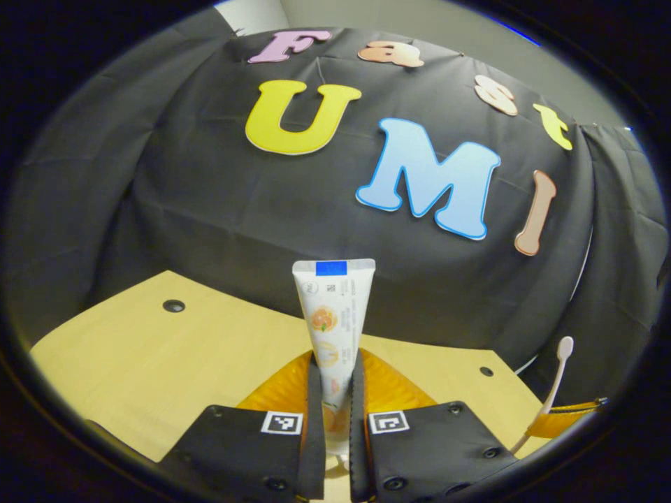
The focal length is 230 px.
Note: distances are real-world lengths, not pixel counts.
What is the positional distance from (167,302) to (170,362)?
0.214 m

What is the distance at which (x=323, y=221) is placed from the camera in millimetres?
536

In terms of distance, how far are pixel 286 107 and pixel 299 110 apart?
0.037 metres

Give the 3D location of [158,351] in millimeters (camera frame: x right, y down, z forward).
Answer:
(-321, 203, 267)

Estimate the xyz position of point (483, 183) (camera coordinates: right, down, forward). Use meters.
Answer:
(0.405, -0.216, 0.490)

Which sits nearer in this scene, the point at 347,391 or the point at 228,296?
the point at 347,391

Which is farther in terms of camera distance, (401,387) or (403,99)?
(403,99)

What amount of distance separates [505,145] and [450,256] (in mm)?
449

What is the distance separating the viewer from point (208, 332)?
15.29 inches

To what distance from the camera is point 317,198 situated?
522 millimetres

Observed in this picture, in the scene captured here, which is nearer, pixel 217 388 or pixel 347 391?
pixel 347 391

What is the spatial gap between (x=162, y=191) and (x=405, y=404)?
762mm

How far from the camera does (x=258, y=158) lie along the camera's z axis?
0.497 m

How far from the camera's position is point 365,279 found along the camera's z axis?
0.085m

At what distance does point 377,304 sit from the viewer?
0.590 m

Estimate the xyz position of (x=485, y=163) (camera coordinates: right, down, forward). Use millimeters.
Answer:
(416, -281, 474)

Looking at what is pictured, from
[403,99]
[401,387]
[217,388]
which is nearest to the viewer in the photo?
[401,387]

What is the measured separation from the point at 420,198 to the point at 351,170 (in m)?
0.186

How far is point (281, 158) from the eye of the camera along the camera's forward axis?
1.631 feet

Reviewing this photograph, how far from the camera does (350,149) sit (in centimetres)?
48.9

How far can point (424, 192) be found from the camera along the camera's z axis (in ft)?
1.659

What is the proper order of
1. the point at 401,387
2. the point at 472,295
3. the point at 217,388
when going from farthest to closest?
the point at 472,295 > the point at 217,388 > the point at 401,387

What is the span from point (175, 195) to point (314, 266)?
655 millimetres
